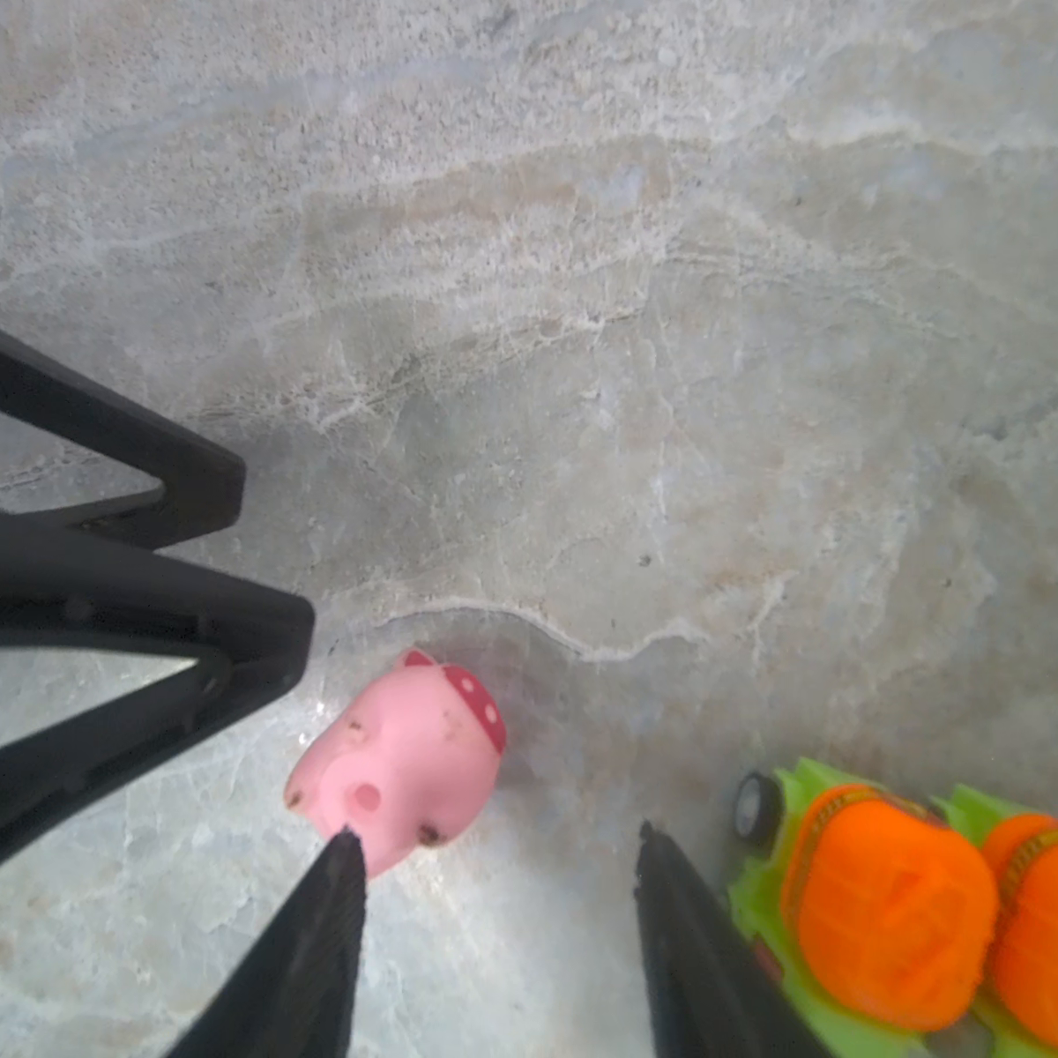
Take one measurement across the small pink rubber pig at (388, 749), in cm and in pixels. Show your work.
Real size ~ 3.0 cm
Edge pixels: (346, 709), (468, 825)
Size in pixels = sqrt((468 - 346)**2 + (825 - 709)**2) = 168 px
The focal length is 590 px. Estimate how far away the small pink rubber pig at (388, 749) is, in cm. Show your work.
Distance from the camera = focal length * real size / size in pixels = 590 * 3.0 / 168 = 10.5 cm
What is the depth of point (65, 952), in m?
0.14
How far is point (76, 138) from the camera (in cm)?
15.0
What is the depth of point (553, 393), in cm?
13.4
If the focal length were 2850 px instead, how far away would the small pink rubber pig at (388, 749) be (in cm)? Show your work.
Distance from the camera = focal length * real size / size in pixels = 2850 * 3.0 / 168 = 50.9 cm
